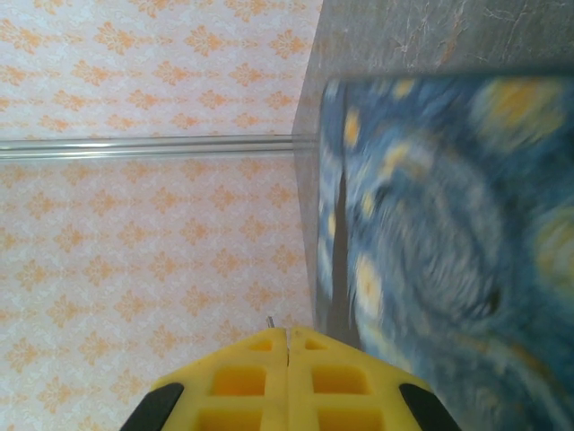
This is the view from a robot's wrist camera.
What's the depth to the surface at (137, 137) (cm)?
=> Roughly 74.4 centimeters.
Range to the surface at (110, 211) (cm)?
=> I'd estimate 72.6 centimeters.
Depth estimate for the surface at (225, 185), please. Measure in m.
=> Roughly 0.772 meters from the viewpoint.
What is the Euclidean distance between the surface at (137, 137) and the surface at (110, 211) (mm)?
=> Around 165 millimeters.
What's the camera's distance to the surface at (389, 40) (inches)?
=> 10.6 inches, roughly.
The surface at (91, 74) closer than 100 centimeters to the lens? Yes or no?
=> Yes.
